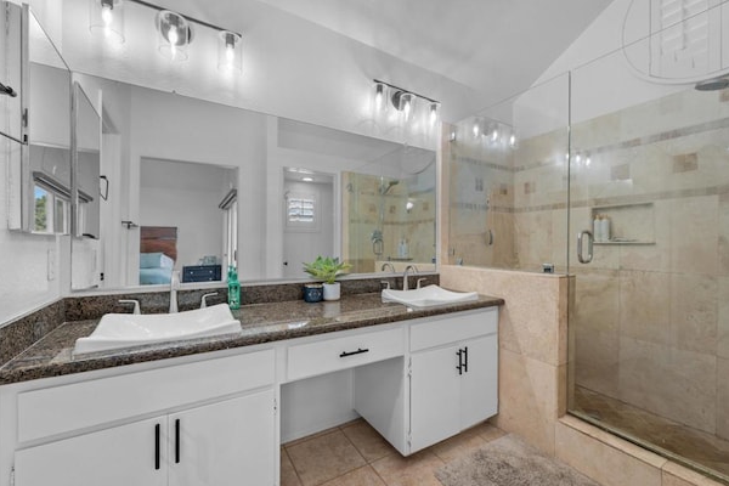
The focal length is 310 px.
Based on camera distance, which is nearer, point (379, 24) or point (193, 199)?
point (193, 199)

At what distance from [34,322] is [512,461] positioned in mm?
2142

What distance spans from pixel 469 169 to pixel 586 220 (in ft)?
2.98

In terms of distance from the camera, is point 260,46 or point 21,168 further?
point 260,46

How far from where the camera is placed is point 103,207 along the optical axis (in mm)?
1453

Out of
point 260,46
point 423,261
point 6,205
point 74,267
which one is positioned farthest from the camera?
point 423,261

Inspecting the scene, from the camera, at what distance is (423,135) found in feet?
7.93

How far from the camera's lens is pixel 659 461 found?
1313 mm

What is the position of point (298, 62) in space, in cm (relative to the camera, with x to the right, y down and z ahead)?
(-40, -112, 192)

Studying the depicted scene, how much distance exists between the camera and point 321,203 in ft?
6.37

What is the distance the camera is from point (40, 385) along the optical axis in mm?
890

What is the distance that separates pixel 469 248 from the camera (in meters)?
2.41

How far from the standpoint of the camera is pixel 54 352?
972 millimetres

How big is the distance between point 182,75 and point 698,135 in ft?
9.53

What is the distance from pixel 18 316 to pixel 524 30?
321 cm

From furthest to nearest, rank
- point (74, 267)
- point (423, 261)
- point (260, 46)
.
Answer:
point (423, 261) → point (260, 46) → point (74, 267)

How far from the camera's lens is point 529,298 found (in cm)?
180

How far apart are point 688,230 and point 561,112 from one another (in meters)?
1.05

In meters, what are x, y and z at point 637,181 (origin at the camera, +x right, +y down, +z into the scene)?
(1.84, -0.41, 2.02)

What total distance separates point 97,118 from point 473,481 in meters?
2.44

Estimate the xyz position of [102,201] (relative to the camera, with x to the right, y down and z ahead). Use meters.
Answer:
(-1.18, -0.19, 1.45)

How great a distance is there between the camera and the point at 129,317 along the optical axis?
4.27 feet

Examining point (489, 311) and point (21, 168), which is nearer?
point (21, 168)
